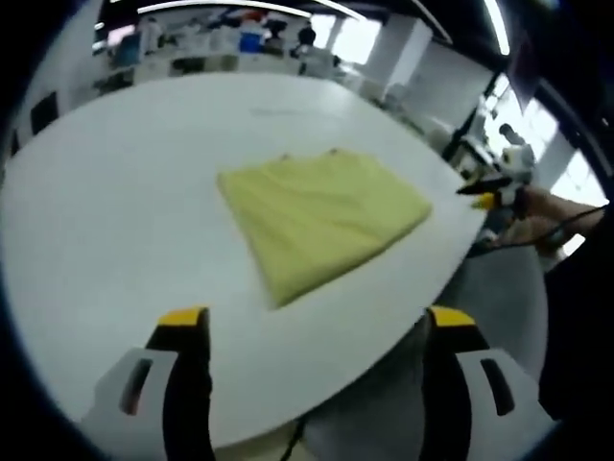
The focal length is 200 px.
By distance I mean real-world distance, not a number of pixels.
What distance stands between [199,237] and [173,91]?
0.655 metres

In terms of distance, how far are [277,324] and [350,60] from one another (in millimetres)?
5437

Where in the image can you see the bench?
(116, 191)

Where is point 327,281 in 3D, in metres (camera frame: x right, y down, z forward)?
(0.015, 0.065, 0.230)

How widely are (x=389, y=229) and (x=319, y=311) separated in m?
0.183

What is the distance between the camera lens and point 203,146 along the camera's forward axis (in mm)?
322

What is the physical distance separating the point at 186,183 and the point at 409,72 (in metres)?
4.918

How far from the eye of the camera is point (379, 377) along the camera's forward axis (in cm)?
17.2

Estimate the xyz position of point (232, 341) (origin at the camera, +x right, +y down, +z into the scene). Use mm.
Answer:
(-76, 108, 158)

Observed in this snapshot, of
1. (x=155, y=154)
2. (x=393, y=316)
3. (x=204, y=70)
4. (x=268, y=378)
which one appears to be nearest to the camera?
(x=268, y=378)

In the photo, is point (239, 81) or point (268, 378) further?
point (239, 81)

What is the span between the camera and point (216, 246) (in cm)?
21.5

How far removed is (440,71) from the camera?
2.900 m

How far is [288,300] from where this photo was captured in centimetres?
20.1

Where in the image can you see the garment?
[322, 216]

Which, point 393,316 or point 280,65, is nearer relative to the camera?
point 393,316

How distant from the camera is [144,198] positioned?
215 mm

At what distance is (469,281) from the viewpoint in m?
0.308

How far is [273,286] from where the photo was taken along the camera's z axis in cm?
20.2
